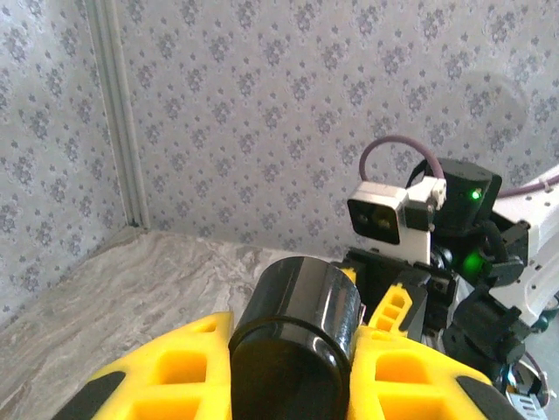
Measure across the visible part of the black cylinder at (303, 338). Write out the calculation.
True span ≈ 2.6 cm
Opposite edges: (231, 338), (355, 338)
Span in pixels = 355 − 231 = 124 px
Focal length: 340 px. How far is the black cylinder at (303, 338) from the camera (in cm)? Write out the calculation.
Depth = focal length × true span / span in pixels = 340 × 2.6 / 124 = 7.1 cm
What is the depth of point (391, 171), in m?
0.740
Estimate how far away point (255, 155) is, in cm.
79.0
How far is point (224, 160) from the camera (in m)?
0.812
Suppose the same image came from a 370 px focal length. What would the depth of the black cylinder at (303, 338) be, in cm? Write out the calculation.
Depth = focal length × true span / span in pixels = 370 × 2.6 / 124 = 7.8 cm
